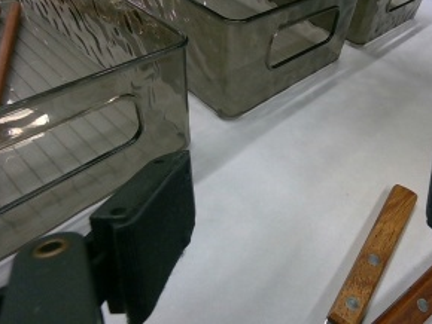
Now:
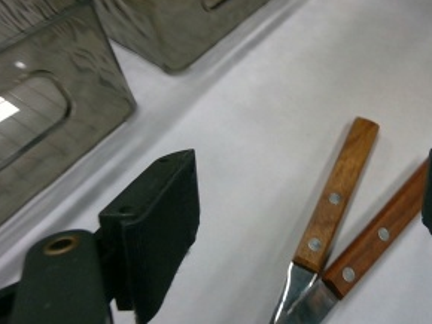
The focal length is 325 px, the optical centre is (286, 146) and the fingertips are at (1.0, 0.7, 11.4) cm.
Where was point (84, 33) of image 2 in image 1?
[166, 71]
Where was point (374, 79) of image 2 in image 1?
[412, 153]
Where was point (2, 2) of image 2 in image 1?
[94, 36]
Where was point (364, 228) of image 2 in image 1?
[402, 295]
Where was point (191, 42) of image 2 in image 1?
[248, 94]
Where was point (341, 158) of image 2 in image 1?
[381, 221]
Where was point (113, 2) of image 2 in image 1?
[191, 50]
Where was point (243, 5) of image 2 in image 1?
[297, 69]
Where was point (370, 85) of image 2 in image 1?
[408, 157]
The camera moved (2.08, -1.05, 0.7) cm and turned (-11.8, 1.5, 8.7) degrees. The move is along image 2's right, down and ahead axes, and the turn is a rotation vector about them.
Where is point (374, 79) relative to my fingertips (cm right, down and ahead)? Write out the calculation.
Same point in image 1: (412, 153)
Lens distortion: small
Corrected for the turn = (412, 153) rotated by (11.8, -1.5, -8.7) degrees = (400, 67)
Shift in x = 400 - 374 = 26 px
Pixels from centre = 400 - 286 = 114 px
Depth = (focal length * move right - pixels from centre * move ahead) / shift = (325 * 2.08 - 114 * 0.7) / 26 = (676 - 79.8) / 26 = 596.2 / 26 = 22.9 cm
Right of the camera = (x - centre x) * depth / focal length = (374 - 286) * 22.9 / 325 = 6.2 cm
Down from the camera = (y - centre y) * depth / focal length = (79 - 146) * 22.9 / 325 = -4.7 cm
From the fingertips = (right, down, depth) - fingertips = (6.2, -4.7, 22.9) - (1.0, 0.7, 11.4) = (5.2, -5.4, 11.5) cm
Between the fingers? no
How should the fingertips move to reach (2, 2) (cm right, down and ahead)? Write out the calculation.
Same point in image 1: (94, 36)
Lens distortion: small
Corrected for the turn = (94, 36) rotated by (11.8, -1.5, -8.7) degrees = (43, -12)
Shift in x = 43 - 2 = 41 px
Pixels from centre = 43 - 286 = -243 px
Depth = (focal length * move right - pixels from centre * move ahead) / shift = (325 * 2.08 - (-243) * 0.7) / 41 = (676 - (-170.1)) / 41 = 846.1 / 41 = 20.6 cm
Right of the camera: about -18.2 cm
Down from the camera: about -9.2 cm
From the fingertips = (right, down, depth) - fingertips = (-18.2, -9.2, 20.6) - (1.0, 0.7, 11.4) = (-19.2, -9.9, 9.2) cm
Between the fingers? no
